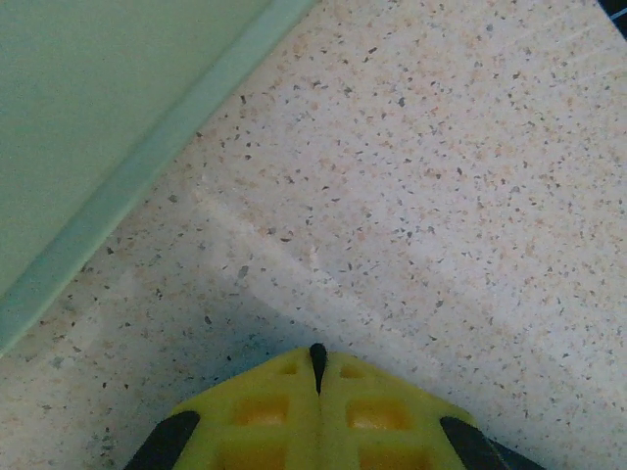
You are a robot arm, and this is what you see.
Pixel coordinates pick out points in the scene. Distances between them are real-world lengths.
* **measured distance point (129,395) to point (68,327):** 3.2 centimetres
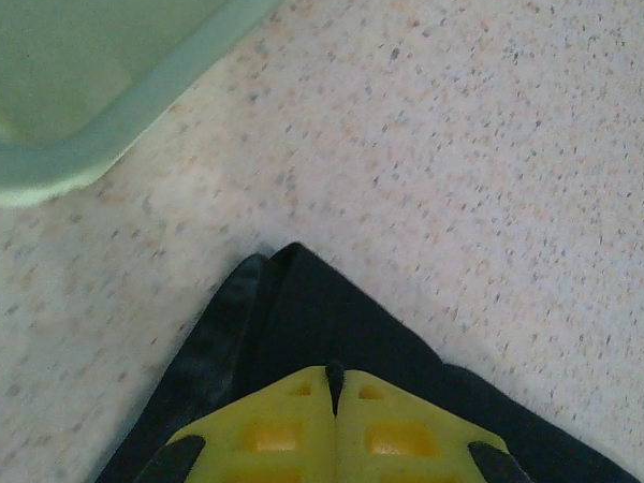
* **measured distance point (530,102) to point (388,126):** 9.4 centimetres
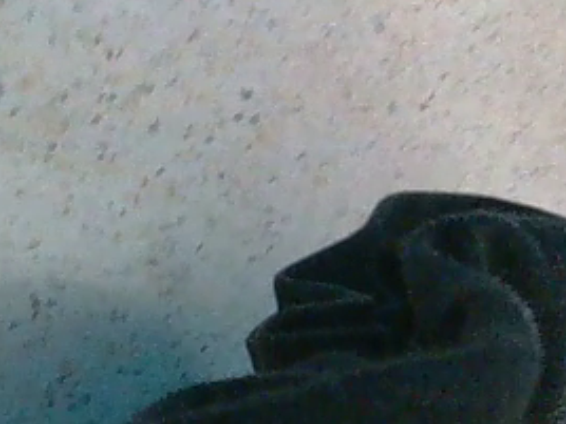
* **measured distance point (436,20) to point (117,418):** 21.3 centimetres
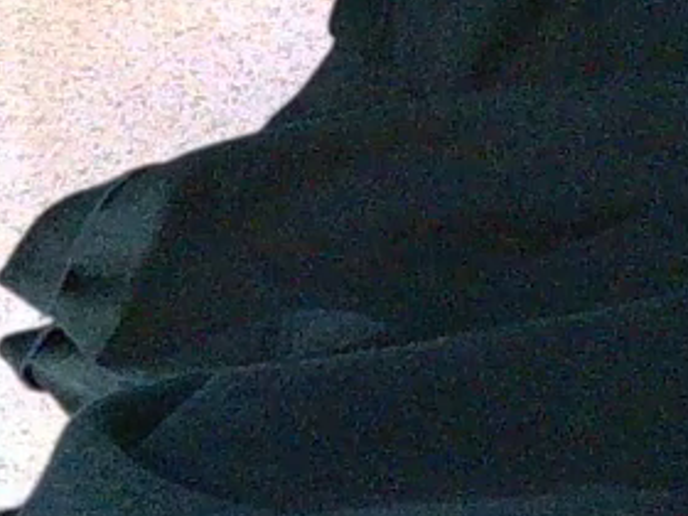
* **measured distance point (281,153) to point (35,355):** 15.7 centimetres
